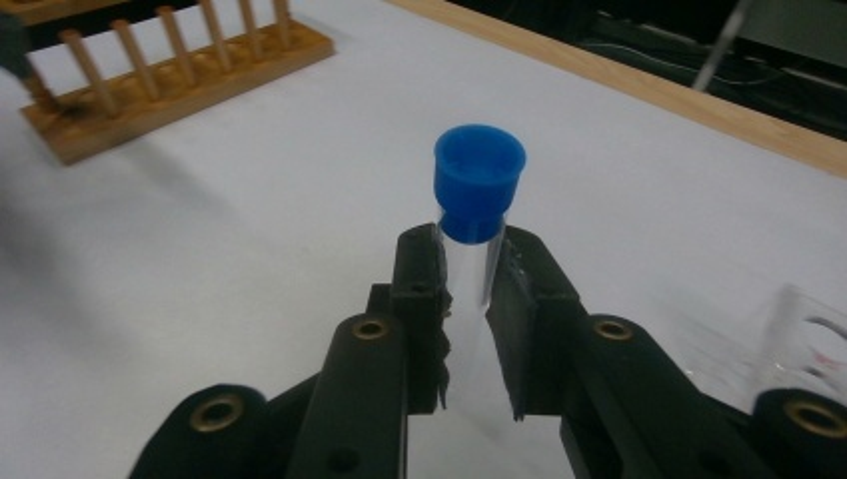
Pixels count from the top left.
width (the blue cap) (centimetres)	1.3
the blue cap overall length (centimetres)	2.1
